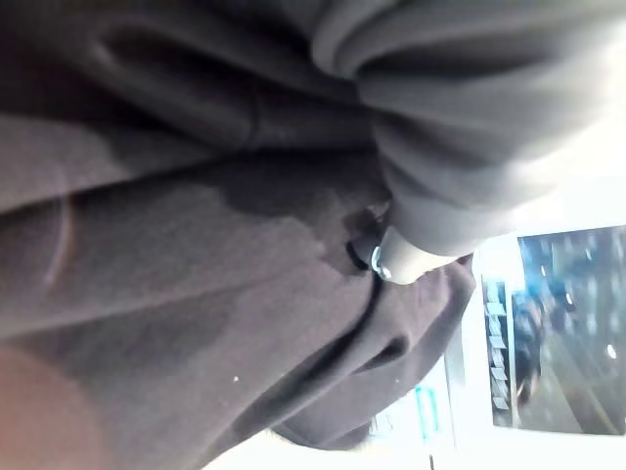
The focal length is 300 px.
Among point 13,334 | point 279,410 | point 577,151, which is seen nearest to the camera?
point 577,151

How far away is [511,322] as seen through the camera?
218mm

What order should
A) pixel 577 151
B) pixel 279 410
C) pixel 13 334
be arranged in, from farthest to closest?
pixel 279 410, pixel 13 334, pixel 577 151

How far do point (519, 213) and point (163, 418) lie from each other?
0.381 ft

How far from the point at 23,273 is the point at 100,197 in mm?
24

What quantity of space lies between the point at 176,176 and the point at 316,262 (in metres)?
0.05

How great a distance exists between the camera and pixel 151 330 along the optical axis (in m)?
0.09

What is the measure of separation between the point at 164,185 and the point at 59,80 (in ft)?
0.10

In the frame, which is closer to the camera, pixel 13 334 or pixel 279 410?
pixel 13 334

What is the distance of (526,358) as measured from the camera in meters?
0.22

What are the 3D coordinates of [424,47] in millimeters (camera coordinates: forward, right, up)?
(53, 18, 36)

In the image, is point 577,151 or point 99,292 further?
point 99,292

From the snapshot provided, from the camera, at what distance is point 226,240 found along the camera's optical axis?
92 millimetres

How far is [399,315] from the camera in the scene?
12.1 cm

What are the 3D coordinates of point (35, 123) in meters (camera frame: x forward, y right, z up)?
(0.067, -0.063, 0.028)

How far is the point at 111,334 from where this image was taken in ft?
0.27

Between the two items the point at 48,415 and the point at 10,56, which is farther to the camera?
the point at 48,415

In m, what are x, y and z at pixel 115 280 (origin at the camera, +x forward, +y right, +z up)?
(0.077, -0.051, -0.007)

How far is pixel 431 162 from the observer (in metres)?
0.07

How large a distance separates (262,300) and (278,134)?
53 millimetres

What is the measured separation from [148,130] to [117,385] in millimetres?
70

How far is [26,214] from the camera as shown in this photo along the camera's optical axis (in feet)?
0.23

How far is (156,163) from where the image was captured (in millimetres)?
81
